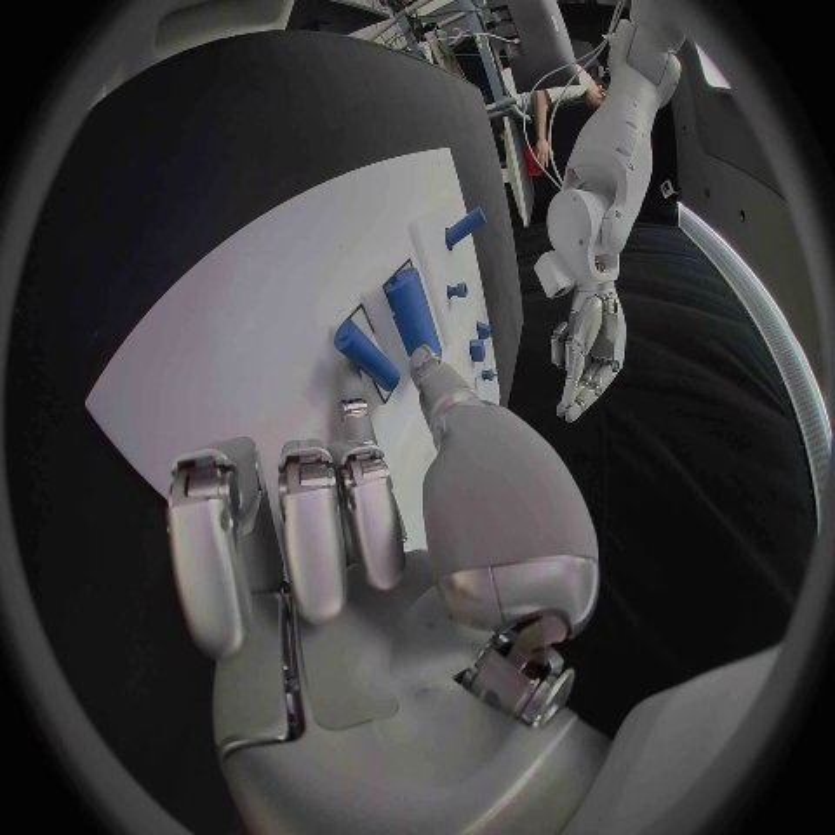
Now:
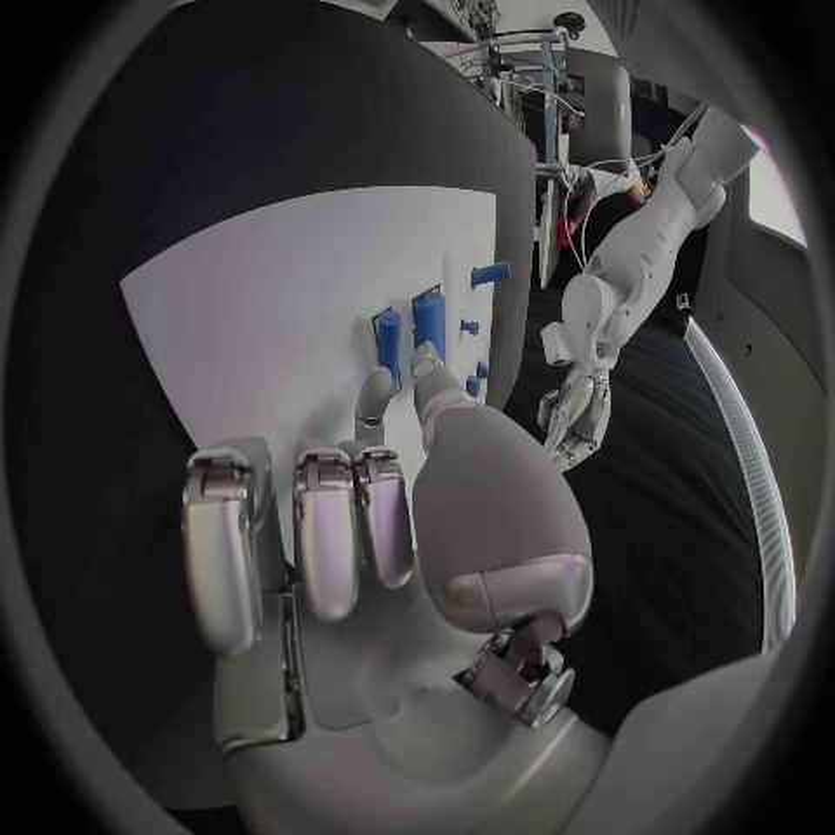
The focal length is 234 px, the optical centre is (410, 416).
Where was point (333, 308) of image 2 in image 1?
[299, 331]
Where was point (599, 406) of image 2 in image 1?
[612, 322]
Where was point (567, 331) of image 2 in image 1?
[561, 256]
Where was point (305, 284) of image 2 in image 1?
[261, 319]
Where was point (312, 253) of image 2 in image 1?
[260, 284]
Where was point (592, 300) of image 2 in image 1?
[578, 214]
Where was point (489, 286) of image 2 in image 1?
[467, 240]
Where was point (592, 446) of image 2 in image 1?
[615, 367]
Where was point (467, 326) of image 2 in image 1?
[453, 291]
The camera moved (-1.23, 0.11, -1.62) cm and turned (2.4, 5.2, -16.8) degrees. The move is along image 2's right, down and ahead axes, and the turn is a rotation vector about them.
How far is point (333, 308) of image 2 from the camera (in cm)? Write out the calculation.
Match in image 1: (299, 331)
Lens distortion: too large to triangulate
Depth by eye: about 12.8 cm
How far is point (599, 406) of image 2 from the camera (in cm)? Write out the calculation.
Match in image 1: (612, 322)
Lens distortion: too large to triangulate
Depth by eye: about 28.8 cm
